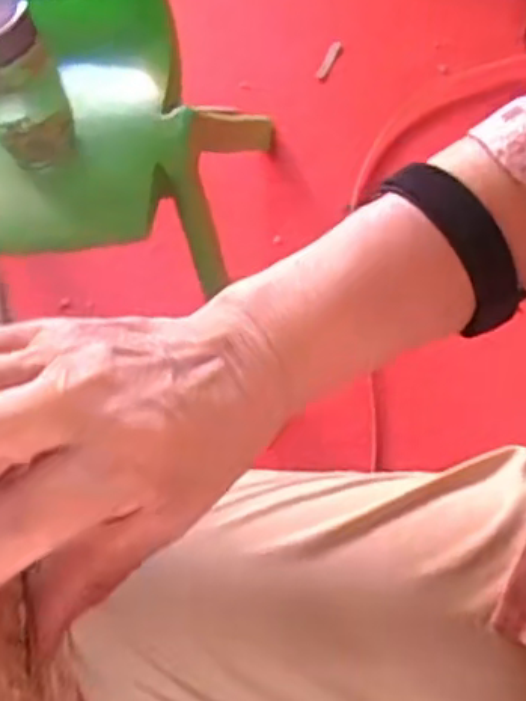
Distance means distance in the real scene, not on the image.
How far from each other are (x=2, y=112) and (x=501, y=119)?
58.7 centimetres

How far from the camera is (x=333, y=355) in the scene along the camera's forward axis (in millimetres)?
345

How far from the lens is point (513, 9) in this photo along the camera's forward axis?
50.94 inches

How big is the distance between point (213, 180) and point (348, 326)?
836 mm

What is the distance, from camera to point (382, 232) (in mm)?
358

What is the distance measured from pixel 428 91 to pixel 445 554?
35.66 inches

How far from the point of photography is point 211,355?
32.7cm

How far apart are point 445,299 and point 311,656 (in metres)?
0.191

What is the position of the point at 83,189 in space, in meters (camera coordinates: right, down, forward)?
(-0.166, -0.153, 0.839)

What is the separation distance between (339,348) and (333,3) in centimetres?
110.3

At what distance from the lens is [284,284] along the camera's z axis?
35.2cm

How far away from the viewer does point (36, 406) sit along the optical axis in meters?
0.277

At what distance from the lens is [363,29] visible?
1.283 meters

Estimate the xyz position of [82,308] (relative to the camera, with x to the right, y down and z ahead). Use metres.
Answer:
(-0.222, -0.056, 1.131)

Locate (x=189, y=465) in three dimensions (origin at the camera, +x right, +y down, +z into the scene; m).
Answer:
(-0.024, 0.037, 0.303)

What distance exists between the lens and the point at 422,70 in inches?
49.12

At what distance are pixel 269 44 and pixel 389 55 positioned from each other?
0.191m

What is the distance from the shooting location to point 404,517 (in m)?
0.456
